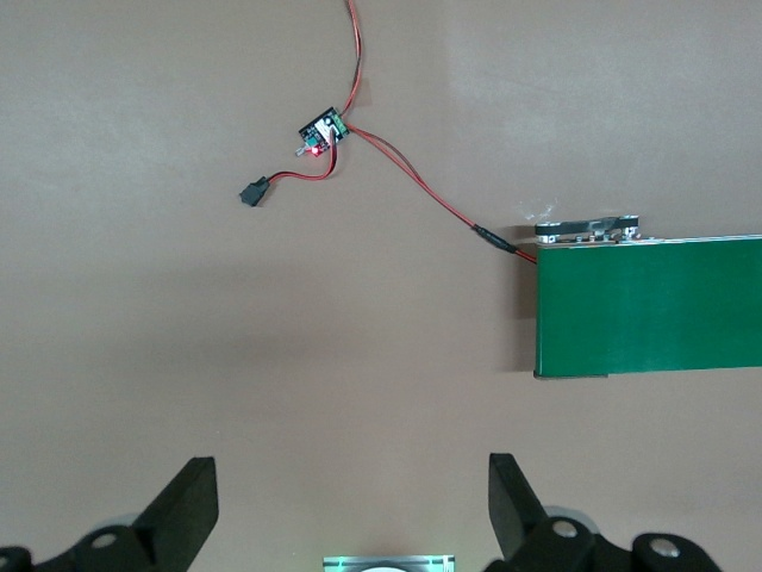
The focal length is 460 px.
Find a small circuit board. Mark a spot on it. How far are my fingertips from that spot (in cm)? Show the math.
Where the fingertips would meet: pixel (355, 465), depth ~ 16.4 cm
Small circuit board: pixel (316, 134), depth ~ 52.9 cm
Ahead = object depth - fingertip depth = 52.9 - 16.4 = 36.5 cm
Right of the fingertips ~ -6.9 cm
Down from the fingertips ~ -24.3 cm
Distance = sqrt(ahead**2 + right**2 + down**2) = sqrt(36.5**2 + (-6.9)**2 + (-24.3)**2) = 44.4 cm
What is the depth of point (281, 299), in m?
0.589
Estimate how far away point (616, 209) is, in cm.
55.0
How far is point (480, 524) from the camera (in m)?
0.663
